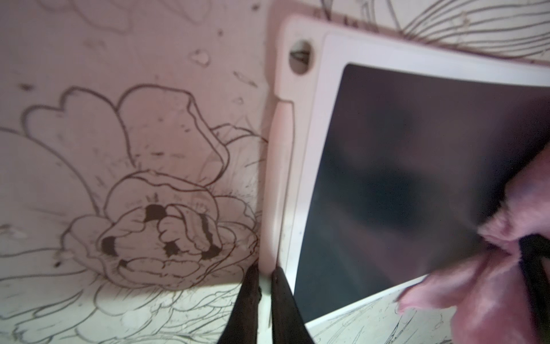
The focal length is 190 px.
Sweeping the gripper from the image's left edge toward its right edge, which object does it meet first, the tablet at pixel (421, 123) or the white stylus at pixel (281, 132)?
the white stylus
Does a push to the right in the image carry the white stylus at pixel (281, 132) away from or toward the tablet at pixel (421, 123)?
toward
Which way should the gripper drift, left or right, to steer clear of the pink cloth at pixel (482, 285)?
left
